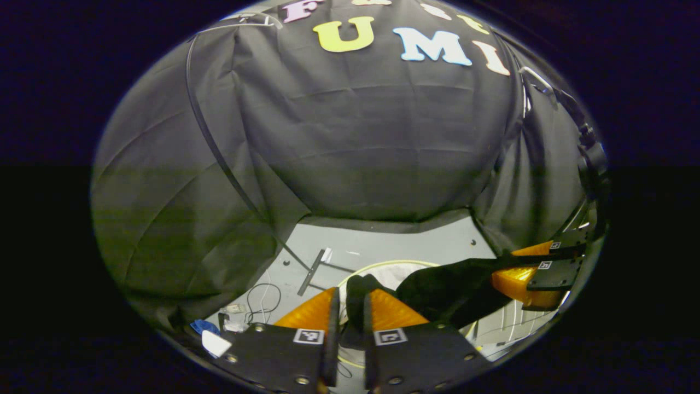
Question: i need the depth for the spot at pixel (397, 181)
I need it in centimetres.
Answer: Approximately 96 cm.

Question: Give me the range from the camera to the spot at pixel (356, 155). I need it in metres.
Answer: Approximately 0.88 m.

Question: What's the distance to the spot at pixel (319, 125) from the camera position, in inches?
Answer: Approximately 31 in.

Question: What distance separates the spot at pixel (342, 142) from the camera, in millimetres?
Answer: Approximately 830 mm.

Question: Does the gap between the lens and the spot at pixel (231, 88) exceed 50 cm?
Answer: Yep.

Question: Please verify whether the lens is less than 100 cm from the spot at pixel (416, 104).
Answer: Yep.

